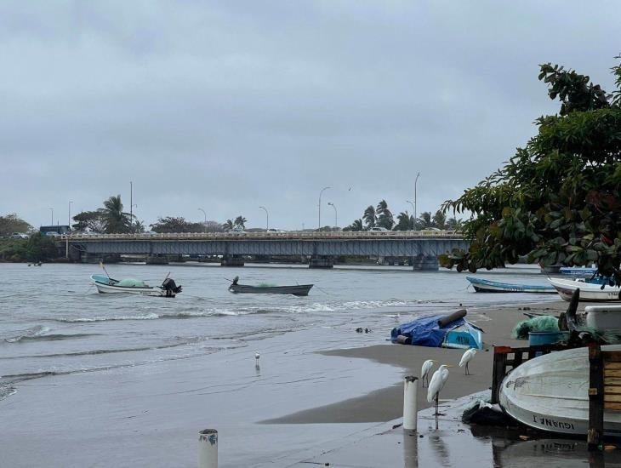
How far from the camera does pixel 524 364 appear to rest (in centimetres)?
1118

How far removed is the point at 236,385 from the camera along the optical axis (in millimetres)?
17656

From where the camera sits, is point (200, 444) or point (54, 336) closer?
point (200, 444)

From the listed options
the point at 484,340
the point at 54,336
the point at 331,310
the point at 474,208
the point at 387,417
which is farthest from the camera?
the point at 331,310

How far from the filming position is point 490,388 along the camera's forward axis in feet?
48.5

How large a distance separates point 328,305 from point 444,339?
31.7 meters

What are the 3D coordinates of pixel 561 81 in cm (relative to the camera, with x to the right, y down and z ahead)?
(353, -214, 1157)

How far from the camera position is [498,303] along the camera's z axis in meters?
55.9

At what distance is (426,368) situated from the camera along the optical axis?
13695mm

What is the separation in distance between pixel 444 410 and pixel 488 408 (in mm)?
1394

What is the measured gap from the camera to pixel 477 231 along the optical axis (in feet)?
34.0

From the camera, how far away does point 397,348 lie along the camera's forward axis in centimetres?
2422

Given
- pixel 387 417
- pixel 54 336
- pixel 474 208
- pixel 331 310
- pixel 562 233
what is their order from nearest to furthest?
pixel 562 233
pixel 474 208
pixel 387 417
pixel 54 336
pixel 331 310

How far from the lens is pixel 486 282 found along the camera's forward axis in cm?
7538

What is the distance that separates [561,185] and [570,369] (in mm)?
2398

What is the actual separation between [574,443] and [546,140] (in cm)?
384

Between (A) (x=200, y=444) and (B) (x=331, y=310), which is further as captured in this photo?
(B) (x=331, y=310)

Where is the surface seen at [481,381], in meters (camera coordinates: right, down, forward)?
(3.48, 2.99, 16.72)

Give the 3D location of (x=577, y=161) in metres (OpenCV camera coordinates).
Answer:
(3.16, -0.86, 9.77)

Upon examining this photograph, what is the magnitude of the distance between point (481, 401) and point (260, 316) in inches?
1304

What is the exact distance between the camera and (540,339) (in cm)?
1289

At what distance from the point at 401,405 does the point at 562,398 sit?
169 inches

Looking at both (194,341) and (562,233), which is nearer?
(562,233)
